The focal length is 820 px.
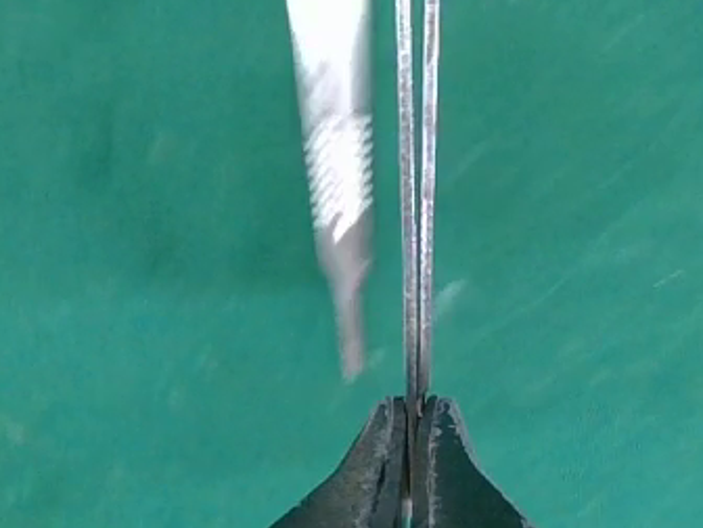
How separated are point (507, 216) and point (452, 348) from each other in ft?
0.12

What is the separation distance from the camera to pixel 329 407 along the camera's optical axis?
0.20m

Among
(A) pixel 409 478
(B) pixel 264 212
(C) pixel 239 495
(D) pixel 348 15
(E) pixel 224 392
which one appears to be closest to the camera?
(A) pixel 409 478

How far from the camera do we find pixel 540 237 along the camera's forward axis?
0.17 metres

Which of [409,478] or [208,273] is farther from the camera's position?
[208,273]

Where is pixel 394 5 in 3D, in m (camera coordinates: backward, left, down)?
(-0.143, -0.008, -0.045)

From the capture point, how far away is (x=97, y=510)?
0.729 feet

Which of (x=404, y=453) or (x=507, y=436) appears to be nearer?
(x=404, y=453)

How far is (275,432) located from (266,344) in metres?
0.03

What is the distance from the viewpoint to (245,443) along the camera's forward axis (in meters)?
0.21

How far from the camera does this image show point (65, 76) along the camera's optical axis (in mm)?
152

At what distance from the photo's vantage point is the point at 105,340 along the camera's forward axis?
0.19m

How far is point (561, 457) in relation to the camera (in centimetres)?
21.0

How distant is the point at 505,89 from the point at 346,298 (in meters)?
0.06

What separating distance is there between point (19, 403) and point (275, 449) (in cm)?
6.0

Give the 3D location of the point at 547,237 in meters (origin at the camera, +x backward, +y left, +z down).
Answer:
(-0.170, -0.042, -0.006)

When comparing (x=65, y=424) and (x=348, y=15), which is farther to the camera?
(x=65, y=424)

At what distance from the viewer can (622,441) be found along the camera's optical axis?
0.679 ft

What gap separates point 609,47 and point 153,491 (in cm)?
15.6

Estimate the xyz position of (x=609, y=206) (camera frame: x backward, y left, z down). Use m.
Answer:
(-0.165, -0.054, -0.012)

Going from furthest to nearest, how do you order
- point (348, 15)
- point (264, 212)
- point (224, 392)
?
point (224, 392) > point (264, 212) > point (348, 15)

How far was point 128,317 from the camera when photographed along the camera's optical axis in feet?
0.61

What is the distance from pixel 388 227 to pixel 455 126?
0.086ft
